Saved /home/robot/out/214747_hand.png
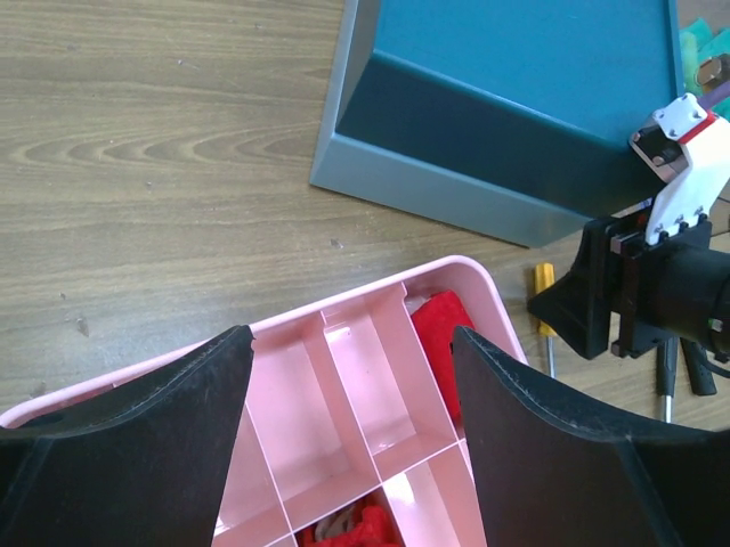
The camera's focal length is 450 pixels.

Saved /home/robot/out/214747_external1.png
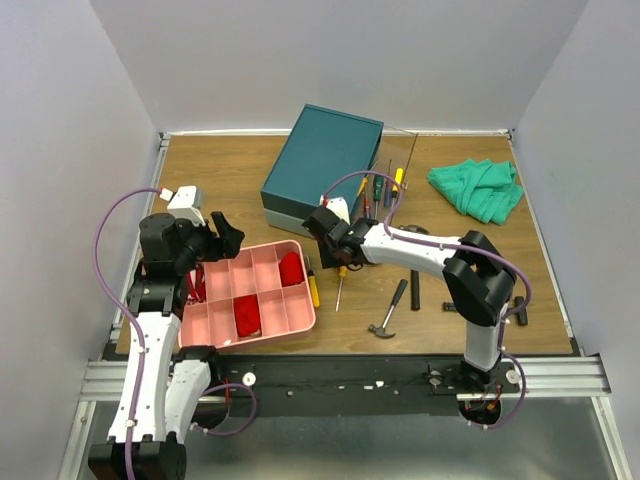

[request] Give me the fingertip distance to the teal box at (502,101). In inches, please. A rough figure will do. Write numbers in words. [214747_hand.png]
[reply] Seven inches.
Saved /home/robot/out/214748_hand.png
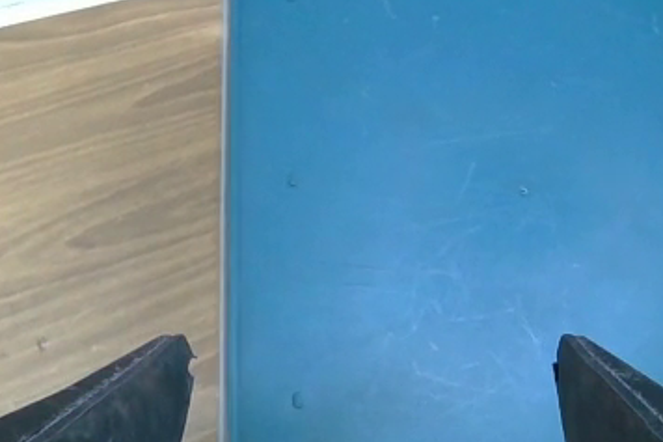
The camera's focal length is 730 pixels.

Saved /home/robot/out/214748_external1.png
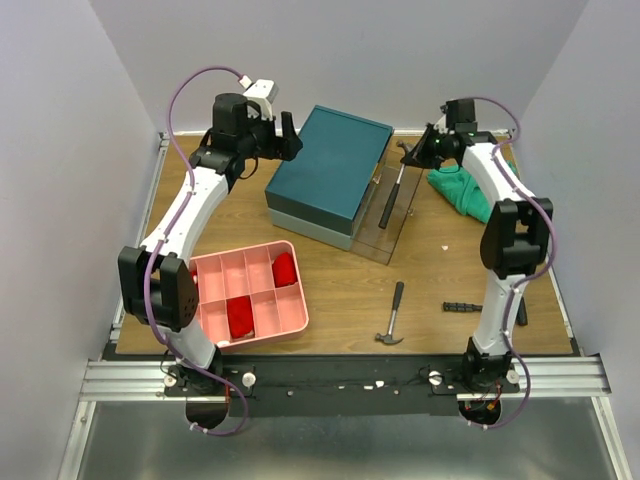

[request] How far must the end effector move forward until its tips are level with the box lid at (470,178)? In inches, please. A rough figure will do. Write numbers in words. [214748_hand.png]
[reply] Five inches.
